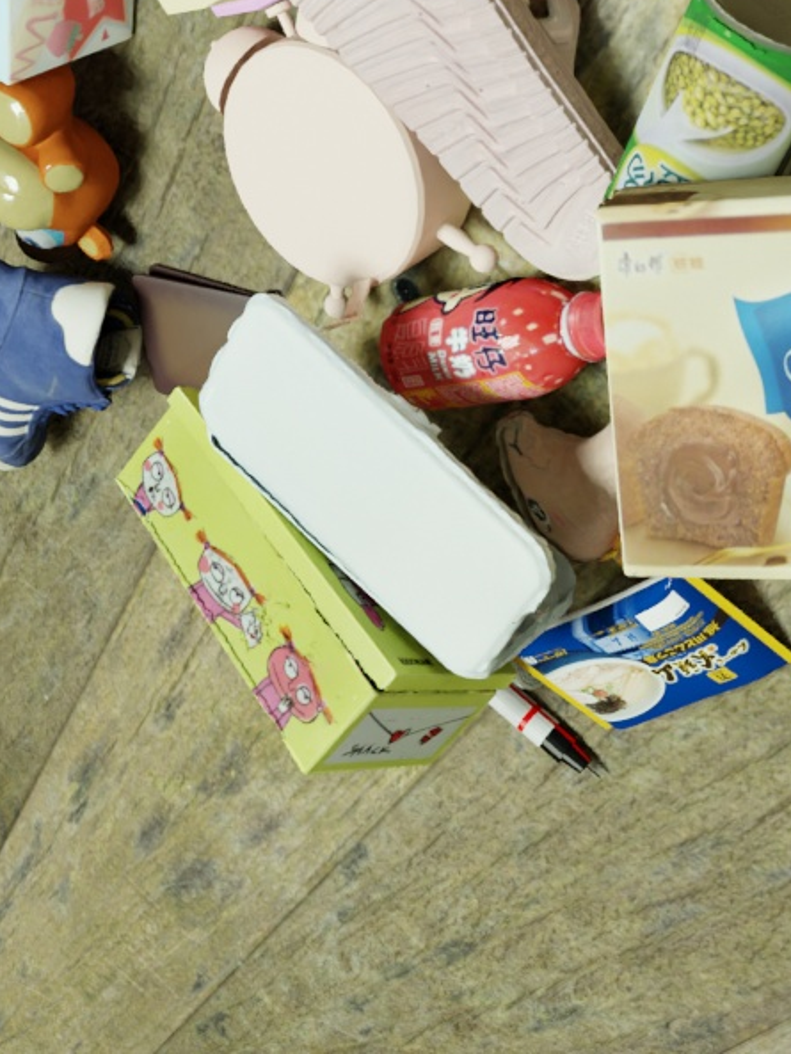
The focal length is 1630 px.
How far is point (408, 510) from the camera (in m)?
0.78
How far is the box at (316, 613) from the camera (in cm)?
90.0
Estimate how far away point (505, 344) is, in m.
0.78
